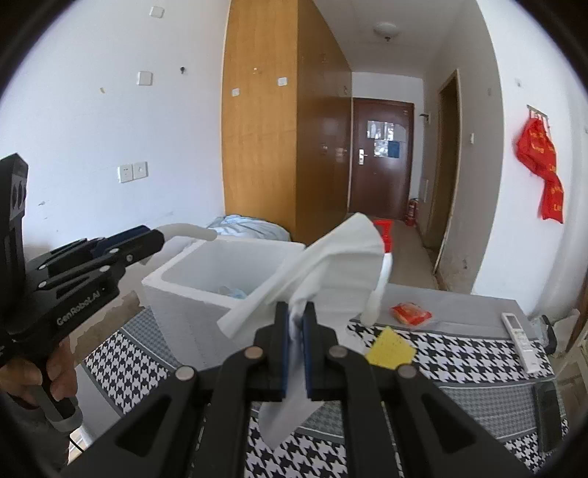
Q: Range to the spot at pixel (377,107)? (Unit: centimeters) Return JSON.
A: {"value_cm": 296}
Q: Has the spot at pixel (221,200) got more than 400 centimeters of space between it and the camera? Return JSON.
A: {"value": false}
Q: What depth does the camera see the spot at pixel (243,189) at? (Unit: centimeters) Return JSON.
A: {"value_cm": 157}
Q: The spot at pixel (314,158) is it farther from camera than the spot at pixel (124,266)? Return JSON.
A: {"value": true}
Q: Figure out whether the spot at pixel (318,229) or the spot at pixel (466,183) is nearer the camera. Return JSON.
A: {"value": "spot at pixel (466,183)"}
